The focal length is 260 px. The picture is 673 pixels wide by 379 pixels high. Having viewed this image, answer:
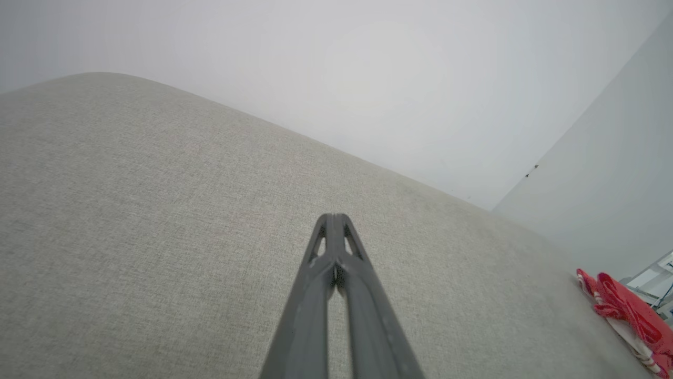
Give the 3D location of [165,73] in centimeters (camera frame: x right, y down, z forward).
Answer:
(-38.2, -24.1, 57.2)

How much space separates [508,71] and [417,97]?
0.734ft

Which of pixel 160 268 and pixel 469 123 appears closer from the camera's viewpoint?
pixel 160 268

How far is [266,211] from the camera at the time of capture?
10.71 inches

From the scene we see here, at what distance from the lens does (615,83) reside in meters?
0.64

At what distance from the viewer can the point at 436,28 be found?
55.6 centimetres

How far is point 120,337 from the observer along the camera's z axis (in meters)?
0.15

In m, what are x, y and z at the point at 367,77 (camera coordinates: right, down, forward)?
(0.075, -0.243, 0.606)

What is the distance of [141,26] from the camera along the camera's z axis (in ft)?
1.72

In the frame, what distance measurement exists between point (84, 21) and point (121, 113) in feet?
1.30

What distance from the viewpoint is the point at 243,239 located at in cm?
23.5

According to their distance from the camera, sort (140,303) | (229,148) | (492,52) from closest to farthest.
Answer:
(140,303), (229,148), (492,52)

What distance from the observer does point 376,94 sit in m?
0.63

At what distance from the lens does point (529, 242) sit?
514mm

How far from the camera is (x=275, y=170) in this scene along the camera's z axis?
338 millimetres

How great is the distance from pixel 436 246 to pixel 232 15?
58.1 centimetres

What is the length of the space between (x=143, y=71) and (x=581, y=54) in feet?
3.37

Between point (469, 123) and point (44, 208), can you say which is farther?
point (469, 123)

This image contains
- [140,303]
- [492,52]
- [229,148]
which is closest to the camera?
[140,303]

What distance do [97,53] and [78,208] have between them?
1.815 ft

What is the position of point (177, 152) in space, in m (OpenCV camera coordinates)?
(-0.181, -0.033, 0.295)

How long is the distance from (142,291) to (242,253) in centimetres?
7.3

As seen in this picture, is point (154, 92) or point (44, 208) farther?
point (154, 92)
